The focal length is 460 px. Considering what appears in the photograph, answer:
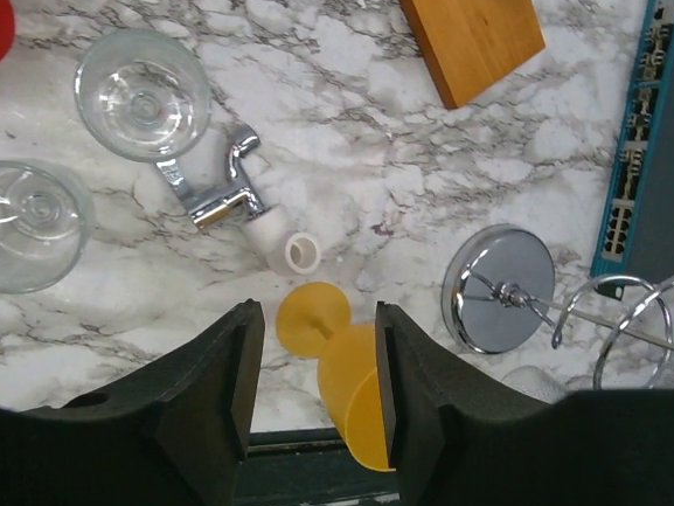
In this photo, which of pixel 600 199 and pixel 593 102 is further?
pixel 600 199

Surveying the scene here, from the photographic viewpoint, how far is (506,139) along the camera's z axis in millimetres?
480

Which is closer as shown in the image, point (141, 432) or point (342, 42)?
point (141, 432)

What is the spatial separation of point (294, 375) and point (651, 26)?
1.804ft

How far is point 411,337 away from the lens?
11.0 centimetres

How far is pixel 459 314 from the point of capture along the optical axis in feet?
1.572

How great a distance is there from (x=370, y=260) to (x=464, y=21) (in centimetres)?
23.2

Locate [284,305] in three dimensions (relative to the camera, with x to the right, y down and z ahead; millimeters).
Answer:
(-48, 48, 419)

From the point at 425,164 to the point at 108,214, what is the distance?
28.5 centimetres

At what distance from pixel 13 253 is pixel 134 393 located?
0.227 metres

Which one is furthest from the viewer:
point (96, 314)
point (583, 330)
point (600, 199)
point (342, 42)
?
point (583, 330)

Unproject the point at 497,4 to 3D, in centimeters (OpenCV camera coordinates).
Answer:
(14.7, -22.9, 41.7)

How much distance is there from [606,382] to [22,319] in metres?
0.700

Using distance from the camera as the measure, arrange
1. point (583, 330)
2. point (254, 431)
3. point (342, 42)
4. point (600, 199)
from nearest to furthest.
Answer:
point (342, 42)
point (254, 431)
point (600, 199)
point (583, 330)

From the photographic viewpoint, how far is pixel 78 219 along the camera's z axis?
0.283 m

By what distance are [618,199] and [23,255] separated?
0.593m

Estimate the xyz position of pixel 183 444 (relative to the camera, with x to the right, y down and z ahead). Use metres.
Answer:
(-0.026, 0.033, 0.078)

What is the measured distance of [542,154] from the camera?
50.3 centimetres

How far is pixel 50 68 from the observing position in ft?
1.030

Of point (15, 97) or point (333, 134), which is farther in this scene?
point (333, 134)

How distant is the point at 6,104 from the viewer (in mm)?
309

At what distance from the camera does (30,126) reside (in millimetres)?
317

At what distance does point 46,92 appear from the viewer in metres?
0.316
